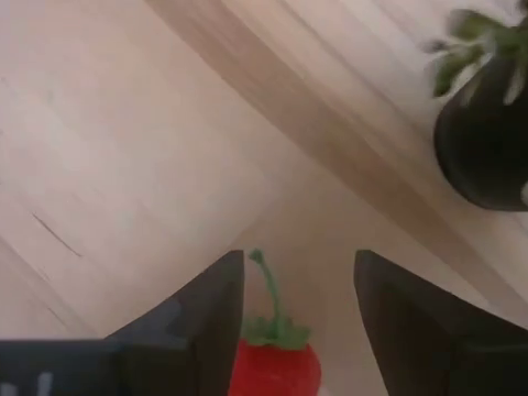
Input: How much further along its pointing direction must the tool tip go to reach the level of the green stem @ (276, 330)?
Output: 2.8 cm.
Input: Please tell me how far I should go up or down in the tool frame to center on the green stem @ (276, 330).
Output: Down: 5.1 cm.
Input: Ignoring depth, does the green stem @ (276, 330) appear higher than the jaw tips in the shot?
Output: No.
